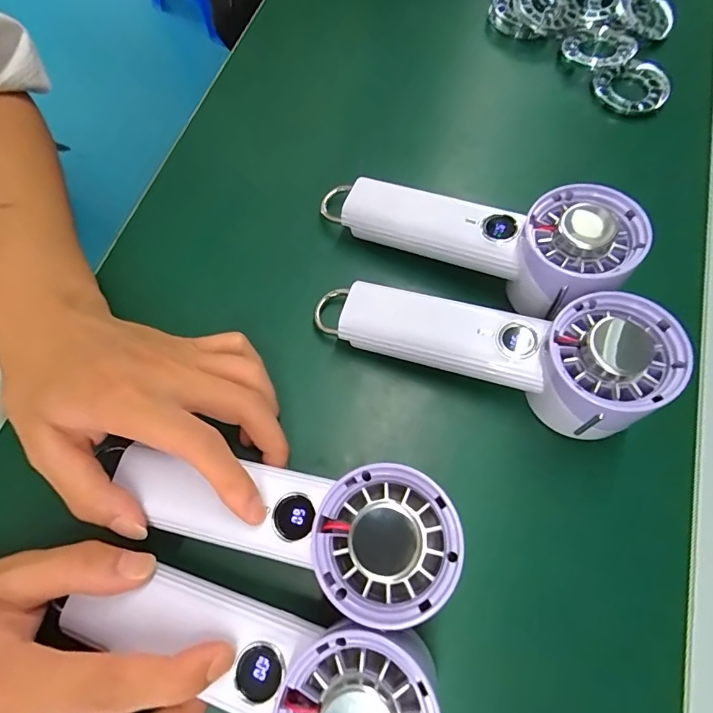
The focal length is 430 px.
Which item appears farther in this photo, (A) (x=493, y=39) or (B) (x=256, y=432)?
(A) (x=493, y=39)

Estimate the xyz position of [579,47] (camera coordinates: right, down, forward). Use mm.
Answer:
(193, -268, 376)

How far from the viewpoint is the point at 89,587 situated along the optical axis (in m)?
0.19

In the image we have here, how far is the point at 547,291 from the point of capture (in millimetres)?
248

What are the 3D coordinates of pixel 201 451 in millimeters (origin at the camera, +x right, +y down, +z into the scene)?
(-70, 43, 197)

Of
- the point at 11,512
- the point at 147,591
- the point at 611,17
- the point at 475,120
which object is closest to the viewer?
the point at 147,591

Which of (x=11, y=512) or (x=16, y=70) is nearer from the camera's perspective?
(x=11, y=512)

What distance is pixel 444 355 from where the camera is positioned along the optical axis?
0.809ft

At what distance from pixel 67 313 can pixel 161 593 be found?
5.98 inches

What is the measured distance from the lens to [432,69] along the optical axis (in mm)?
480

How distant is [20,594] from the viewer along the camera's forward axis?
19.0cm

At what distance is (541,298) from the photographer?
25.9 cm

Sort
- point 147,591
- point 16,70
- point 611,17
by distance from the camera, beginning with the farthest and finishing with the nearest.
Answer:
point 611,17, point 16,70, point 147,591

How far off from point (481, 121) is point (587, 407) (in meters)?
0.39

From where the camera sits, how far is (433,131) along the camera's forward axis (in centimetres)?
52.1

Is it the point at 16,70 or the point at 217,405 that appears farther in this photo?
the point at 16,70

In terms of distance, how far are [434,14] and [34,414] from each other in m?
0.50

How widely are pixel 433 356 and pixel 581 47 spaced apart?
332 mm

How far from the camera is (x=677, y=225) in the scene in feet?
1.38

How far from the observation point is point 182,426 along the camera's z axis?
19.8 cm

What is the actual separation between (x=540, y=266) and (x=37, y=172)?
13.21 inches

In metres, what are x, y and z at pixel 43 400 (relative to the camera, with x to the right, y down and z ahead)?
(-0.151, 0.021, 0.209)

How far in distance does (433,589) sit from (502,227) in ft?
0.67
